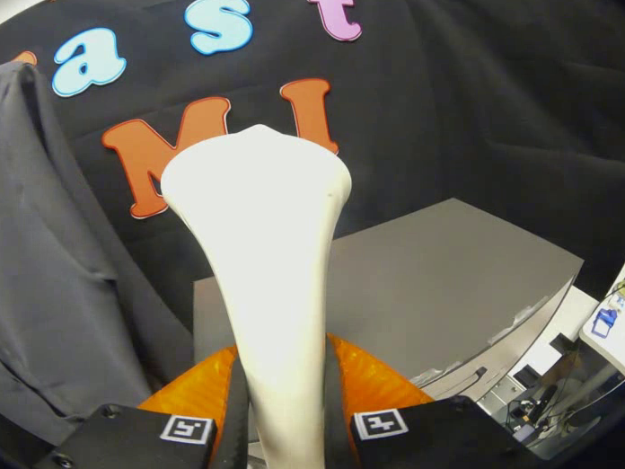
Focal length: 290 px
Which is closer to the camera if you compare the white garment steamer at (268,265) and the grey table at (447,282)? The white garment steamer.
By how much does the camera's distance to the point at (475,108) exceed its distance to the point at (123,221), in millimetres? Around 167 millimeters.
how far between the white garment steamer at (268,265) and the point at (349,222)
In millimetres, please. Around 1054 millimeters.
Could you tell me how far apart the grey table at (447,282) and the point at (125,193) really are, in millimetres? Around 861 millimeters.
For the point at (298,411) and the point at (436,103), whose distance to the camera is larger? The point at (436,103).
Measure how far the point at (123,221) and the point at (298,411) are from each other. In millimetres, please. Around 893 millimeters.
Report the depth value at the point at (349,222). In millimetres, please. Around 1156 millimeters.
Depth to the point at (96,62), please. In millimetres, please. Around 534 millimeters.
